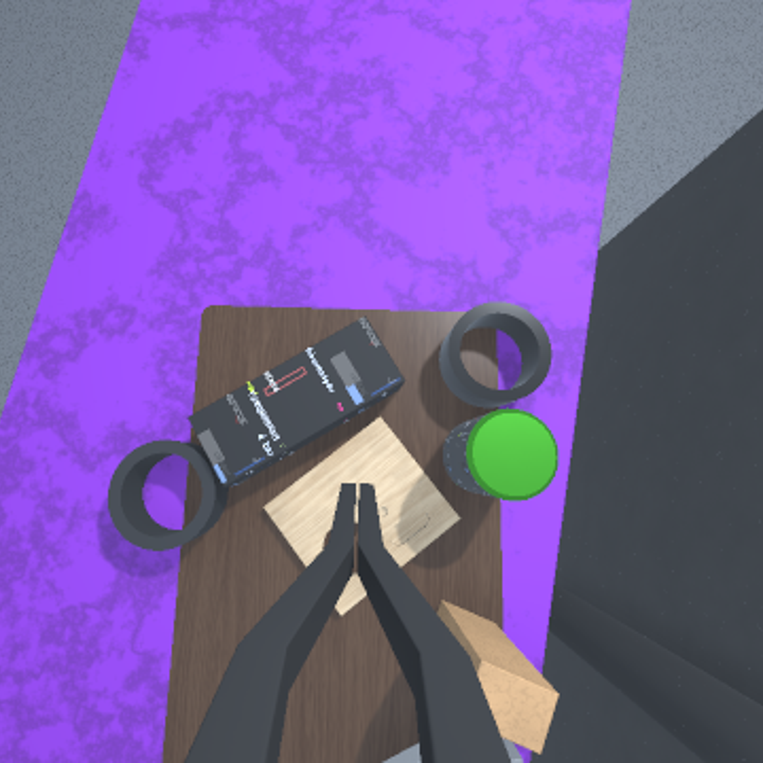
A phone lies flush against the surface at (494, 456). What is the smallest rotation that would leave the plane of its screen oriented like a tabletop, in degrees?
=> 0°
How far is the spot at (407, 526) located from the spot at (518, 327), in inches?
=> 9.0 inches
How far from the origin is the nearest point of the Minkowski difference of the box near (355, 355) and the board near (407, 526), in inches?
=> 0.5 inches
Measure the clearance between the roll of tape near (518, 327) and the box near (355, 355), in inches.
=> 1.9 inches
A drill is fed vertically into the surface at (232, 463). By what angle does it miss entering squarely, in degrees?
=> 1°
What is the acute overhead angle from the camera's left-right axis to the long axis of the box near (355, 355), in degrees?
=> 31°
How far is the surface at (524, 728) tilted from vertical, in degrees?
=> 90°
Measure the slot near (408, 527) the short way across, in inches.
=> 0.7 inches
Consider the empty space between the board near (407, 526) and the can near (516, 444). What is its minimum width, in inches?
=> 0.7 inches
